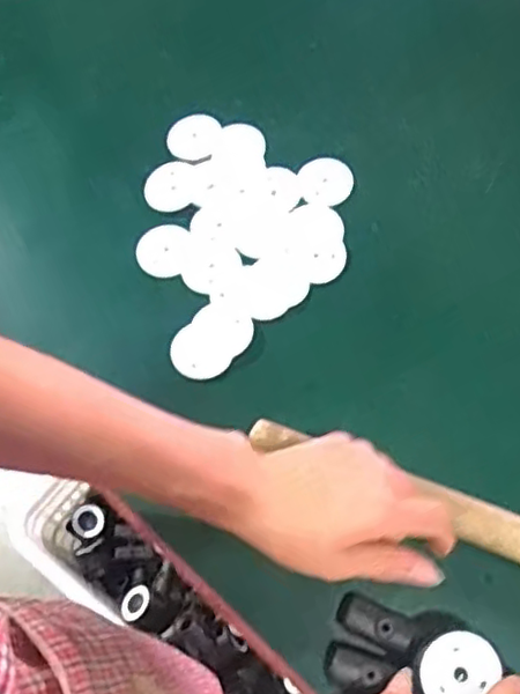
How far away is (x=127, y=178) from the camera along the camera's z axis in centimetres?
65.7

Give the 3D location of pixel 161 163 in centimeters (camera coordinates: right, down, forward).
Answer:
(-8.4, -15.7, 65.7)

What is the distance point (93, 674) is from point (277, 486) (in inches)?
8.43

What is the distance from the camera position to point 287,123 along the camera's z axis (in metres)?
0.685

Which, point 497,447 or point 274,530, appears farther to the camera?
point 497,447

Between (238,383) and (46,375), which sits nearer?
(46,375)

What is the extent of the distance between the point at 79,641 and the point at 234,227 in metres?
0.342

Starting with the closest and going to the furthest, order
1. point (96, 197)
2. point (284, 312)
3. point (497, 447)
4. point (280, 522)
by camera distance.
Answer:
point (280, 522) → point (497, 447) → point (284, 312) → point (96, 197)

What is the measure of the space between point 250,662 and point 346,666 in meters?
0.603

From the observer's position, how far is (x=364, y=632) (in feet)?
1.489

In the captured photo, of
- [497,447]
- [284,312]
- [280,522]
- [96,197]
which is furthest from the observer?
[96,197]

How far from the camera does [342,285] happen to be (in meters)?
0.592

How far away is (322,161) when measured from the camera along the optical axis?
0.643 metres

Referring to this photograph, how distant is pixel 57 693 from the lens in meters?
0.447

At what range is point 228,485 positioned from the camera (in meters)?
0.394

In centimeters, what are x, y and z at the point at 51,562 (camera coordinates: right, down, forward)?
(-29.8, 31.0, 105.2)

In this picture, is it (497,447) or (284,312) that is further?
(284,312)

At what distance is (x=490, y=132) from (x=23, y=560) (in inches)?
32.08

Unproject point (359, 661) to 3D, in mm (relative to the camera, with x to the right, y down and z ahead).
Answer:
(63, 198, 441)

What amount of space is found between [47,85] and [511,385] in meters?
0.515

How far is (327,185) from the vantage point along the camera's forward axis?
0.633 m

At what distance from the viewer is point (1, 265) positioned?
2.057 ft

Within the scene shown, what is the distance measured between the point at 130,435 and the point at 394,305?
27.2 cm
